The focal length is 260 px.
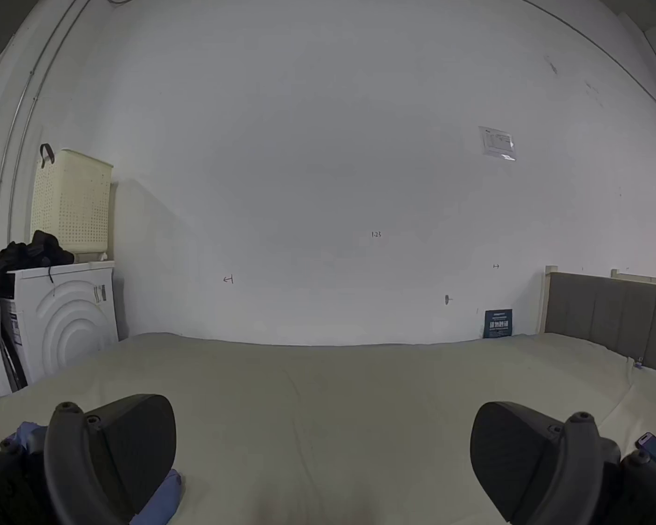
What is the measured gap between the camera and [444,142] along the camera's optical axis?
1097 millimetres

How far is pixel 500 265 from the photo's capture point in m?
1.110

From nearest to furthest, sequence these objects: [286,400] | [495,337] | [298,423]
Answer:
[298,423] → [286,400] → [495,337]

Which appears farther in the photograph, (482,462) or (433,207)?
(433,207)

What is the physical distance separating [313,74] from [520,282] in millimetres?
1455

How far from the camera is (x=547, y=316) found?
1.020 m

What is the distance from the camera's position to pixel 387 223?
110.5cm

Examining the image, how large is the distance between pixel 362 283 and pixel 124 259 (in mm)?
1212

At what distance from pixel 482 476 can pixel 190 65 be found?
177.7 cm

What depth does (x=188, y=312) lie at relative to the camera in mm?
1115

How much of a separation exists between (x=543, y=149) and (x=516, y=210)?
47.8 centimetres

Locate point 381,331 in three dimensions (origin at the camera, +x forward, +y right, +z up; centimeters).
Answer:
(111.0, 23.5, -29.8)

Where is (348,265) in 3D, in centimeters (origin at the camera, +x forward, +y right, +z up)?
(110.8, 8.7, -1.4)

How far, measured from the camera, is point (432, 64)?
1.081 meters

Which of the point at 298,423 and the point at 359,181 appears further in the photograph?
the point at 359,181

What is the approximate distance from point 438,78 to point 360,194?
794mm

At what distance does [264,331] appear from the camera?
111.3 cm

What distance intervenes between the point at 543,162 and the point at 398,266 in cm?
108.1

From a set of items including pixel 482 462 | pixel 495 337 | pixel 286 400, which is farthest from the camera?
pixel 495 337

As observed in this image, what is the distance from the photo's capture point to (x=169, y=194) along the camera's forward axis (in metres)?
1.105

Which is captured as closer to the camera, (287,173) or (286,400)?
(286,400)

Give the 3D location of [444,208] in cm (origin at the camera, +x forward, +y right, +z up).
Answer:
(110.5, 52.4, 24.9)

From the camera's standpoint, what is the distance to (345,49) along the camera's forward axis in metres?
1.085
